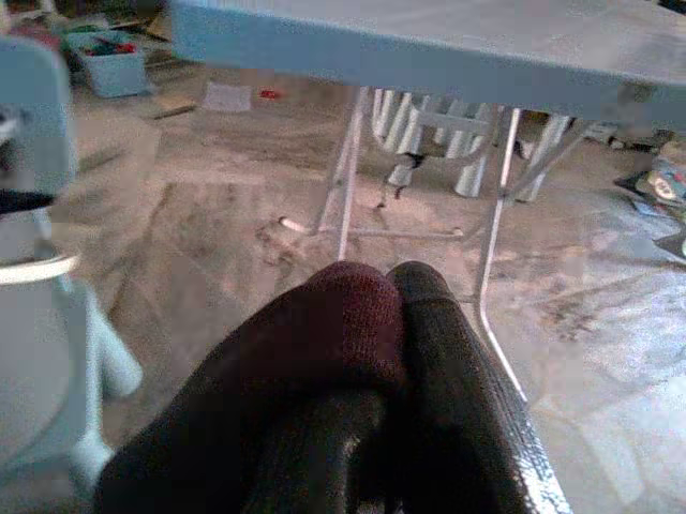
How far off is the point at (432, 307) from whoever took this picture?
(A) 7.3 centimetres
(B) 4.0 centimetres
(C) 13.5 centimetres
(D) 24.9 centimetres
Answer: A
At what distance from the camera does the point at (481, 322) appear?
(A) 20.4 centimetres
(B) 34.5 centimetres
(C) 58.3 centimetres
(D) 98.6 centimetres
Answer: D
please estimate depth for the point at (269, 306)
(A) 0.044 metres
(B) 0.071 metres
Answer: B
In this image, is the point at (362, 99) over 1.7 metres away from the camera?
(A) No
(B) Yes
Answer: A
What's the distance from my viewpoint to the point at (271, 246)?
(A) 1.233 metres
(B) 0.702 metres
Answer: A
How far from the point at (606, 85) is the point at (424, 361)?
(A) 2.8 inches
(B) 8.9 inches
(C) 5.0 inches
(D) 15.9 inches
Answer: D
